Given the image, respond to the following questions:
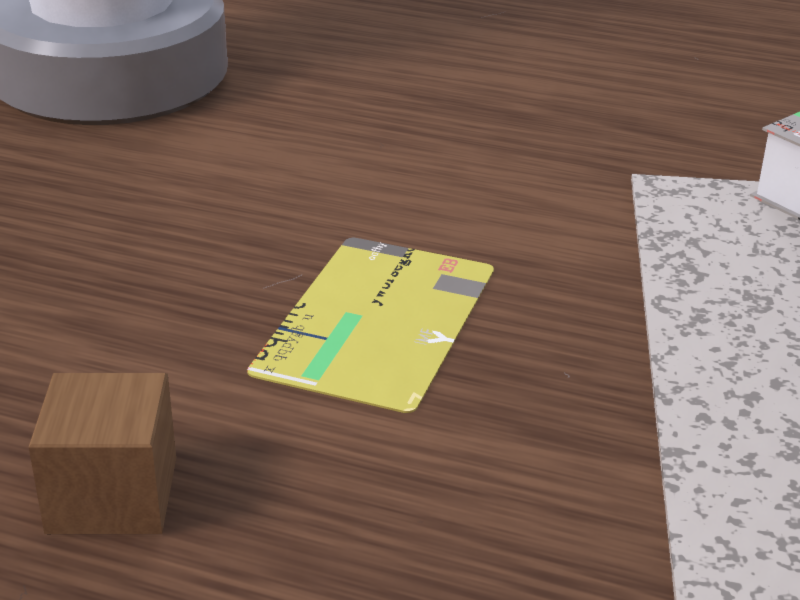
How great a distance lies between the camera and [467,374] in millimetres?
399

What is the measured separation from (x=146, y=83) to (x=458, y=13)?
182mm

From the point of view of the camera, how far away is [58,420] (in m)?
0.33

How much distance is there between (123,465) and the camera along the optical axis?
12.85 inches

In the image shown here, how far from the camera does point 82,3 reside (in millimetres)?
526

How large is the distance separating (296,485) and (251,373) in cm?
5.2

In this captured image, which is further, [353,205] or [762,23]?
[762,23]

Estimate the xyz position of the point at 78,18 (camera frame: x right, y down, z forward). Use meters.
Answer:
(-0.129, -0.113, 0.529)

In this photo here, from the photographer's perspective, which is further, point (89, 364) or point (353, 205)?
point (353, 205)

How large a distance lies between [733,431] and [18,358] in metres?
0.21

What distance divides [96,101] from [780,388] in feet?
0.95

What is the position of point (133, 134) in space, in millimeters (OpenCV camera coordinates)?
(-107, -66, 529)

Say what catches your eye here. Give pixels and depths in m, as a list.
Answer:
- cube [104,453]: 0.324 m

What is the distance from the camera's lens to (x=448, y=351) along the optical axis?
0.41 meters

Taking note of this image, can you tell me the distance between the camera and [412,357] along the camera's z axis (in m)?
0.41

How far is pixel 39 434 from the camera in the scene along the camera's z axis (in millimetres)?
326

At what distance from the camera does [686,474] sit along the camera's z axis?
359 millimetres
